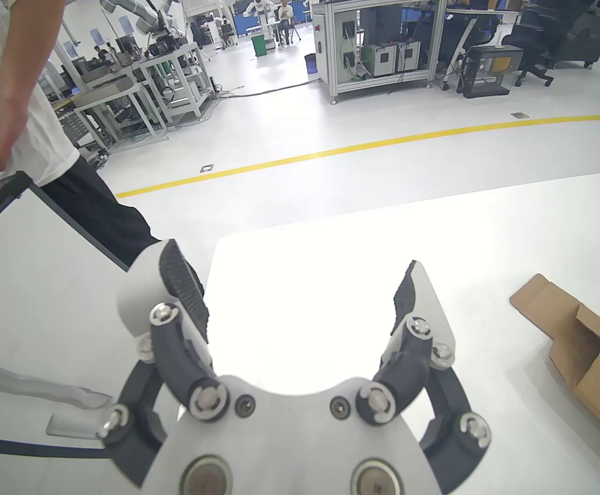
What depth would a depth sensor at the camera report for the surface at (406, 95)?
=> Roughly 2.41 m
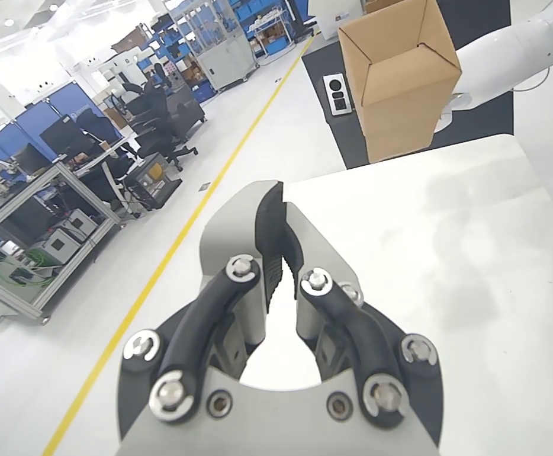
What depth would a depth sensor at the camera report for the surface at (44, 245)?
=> Roughly 2.49 m
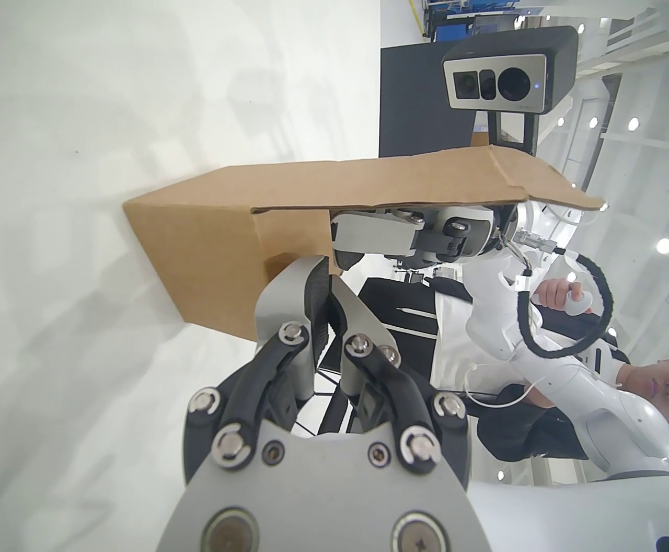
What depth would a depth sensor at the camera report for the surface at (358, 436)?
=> Roughly 0.06 m
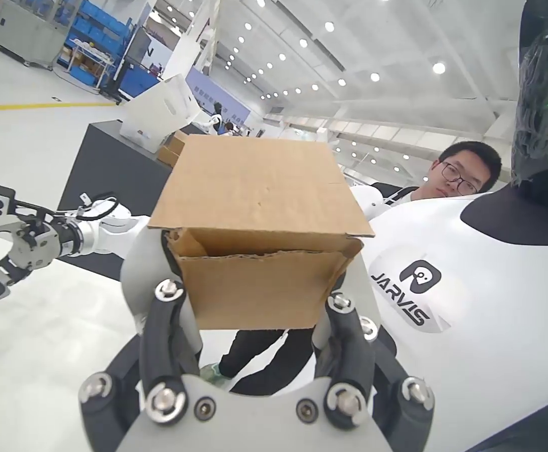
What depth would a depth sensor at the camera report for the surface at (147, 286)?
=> Roughly 0.09 m
